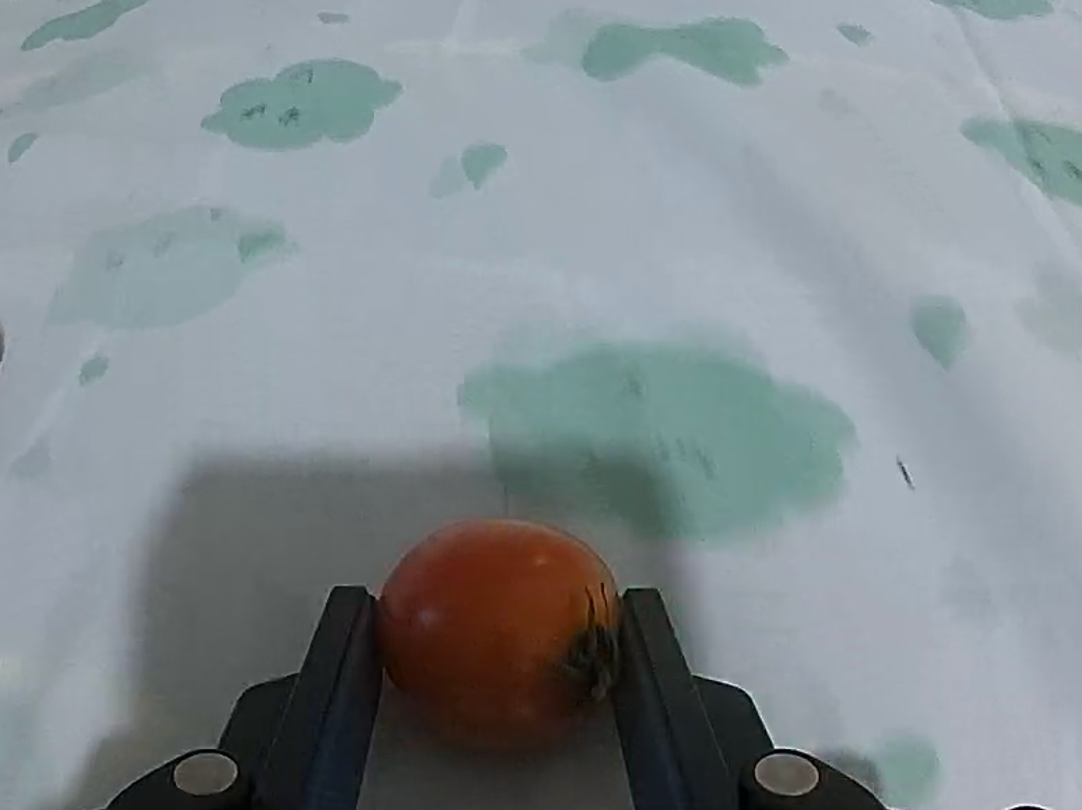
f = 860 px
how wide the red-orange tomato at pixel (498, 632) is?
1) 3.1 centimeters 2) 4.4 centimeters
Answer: 1
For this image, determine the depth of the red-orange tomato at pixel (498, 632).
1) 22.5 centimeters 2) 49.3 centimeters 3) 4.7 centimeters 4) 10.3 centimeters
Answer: 4
